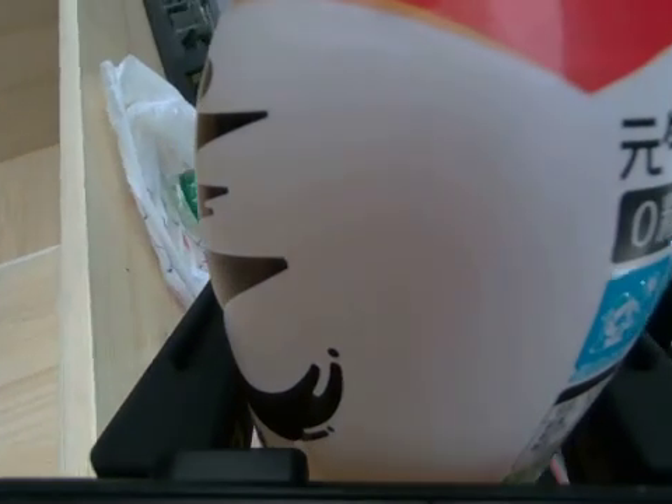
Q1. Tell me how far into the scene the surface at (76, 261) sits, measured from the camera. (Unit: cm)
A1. About 32.4 centimeters from the camera.

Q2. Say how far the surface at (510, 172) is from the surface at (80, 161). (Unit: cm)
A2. Just about 39.9 centimeters.

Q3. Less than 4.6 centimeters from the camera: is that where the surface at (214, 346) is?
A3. no

